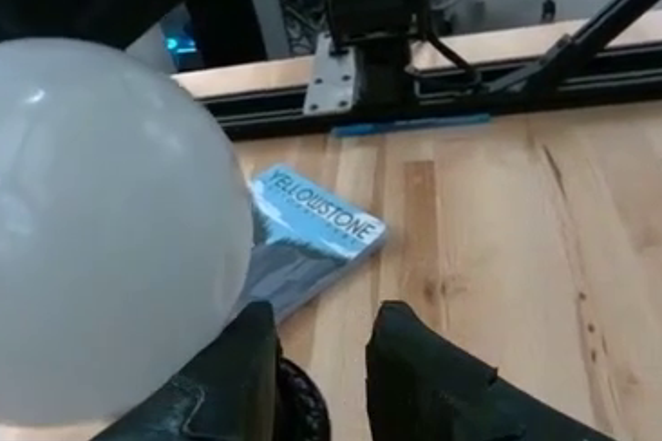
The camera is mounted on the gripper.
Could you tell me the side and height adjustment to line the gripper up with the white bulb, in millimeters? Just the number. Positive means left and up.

(+42, +26)

